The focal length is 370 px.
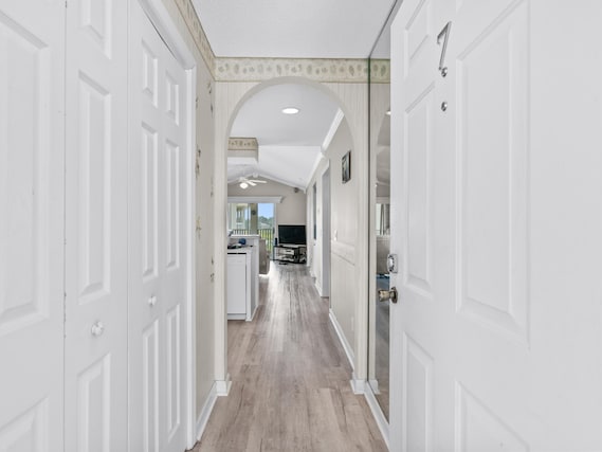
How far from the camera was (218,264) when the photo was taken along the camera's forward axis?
262 cm

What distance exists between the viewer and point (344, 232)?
3983mm

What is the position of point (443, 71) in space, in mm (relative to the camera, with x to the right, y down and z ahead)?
(380, -411, 985)

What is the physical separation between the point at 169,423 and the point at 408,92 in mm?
1727

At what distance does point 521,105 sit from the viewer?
682mm

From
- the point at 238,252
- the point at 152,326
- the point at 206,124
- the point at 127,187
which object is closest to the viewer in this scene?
the point at 127,187

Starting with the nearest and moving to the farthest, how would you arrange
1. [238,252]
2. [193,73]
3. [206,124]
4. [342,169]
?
[193,73] → [206,124] → [342,169] → [238,252]

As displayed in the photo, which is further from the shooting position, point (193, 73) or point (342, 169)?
point (342, 169)

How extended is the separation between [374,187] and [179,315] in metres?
1.50

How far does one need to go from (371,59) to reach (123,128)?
1.97m

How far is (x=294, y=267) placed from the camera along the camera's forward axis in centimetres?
1101

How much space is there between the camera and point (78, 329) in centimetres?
90

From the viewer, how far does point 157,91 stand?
149 cm

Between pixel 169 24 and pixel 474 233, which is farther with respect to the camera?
pixel 169 24

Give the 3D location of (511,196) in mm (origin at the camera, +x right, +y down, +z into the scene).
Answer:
(402, -57, 710)

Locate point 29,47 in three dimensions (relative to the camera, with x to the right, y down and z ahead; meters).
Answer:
(-0.54, -0.36, 0.73)

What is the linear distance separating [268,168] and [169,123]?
7.98 m

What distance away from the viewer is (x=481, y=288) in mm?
808

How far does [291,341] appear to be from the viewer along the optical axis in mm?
3907

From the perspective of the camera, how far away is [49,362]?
2.57ft

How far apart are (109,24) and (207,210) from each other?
146 centimetres

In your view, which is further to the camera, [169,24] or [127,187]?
[169,24]

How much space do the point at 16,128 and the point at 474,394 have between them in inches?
43.2
